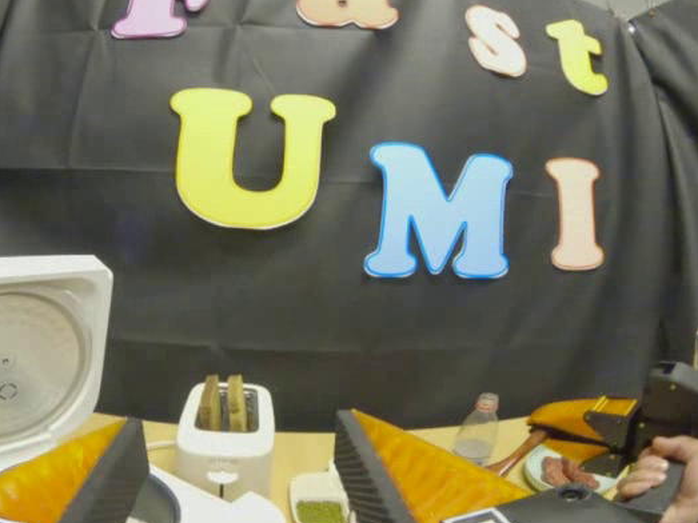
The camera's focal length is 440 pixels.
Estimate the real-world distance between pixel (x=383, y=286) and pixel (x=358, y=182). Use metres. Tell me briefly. approx 0.267 m
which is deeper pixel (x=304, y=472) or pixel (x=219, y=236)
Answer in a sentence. That's pixel (x=219, y=236).
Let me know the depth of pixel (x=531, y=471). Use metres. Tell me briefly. Roughly 0.697 m from the viewpoint.
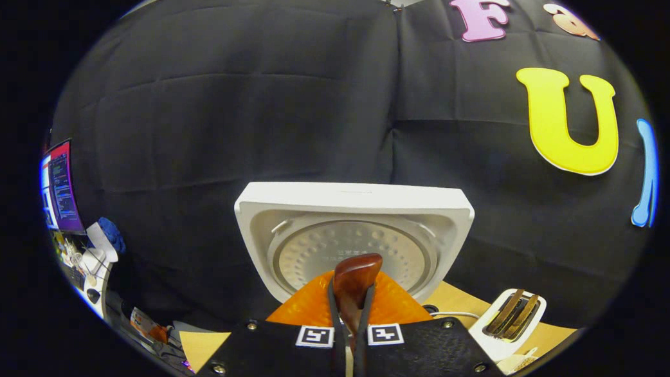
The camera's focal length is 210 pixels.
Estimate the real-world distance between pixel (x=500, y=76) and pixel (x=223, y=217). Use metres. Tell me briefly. approx 0.918 m
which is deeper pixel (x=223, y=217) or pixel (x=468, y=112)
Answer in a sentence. That's pixel (x=223, y=217).
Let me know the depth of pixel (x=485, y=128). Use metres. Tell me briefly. Roughly 0.420 m from the viewpoint.
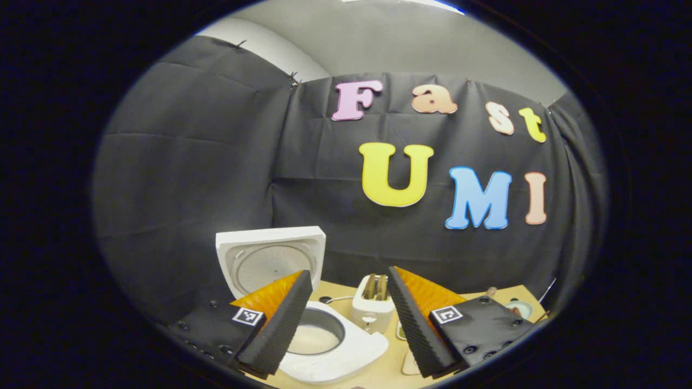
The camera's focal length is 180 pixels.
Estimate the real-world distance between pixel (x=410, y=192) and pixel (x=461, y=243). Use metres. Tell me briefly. approx 0.393 m
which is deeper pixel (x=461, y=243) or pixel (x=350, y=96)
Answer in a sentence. That's pixel (x=350, y=96).
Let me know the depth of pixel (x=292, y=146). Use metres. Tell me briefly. Roughly 0.973 m from the viewpoint.
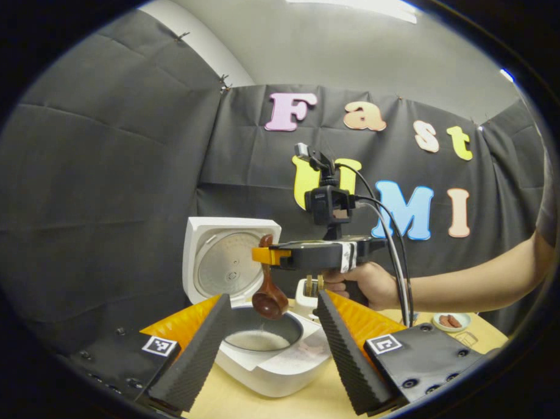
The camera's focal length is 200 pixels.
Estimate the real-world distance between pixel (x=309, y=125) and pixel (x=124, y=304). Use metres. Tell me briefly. approx 1.422 m
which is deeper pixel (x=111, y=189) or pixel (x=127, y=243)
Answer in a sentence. That's pixel (x=127, y=243).
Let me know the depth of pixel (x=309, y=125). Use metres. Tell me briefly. Roughly 1.039 m from the viewpoint.
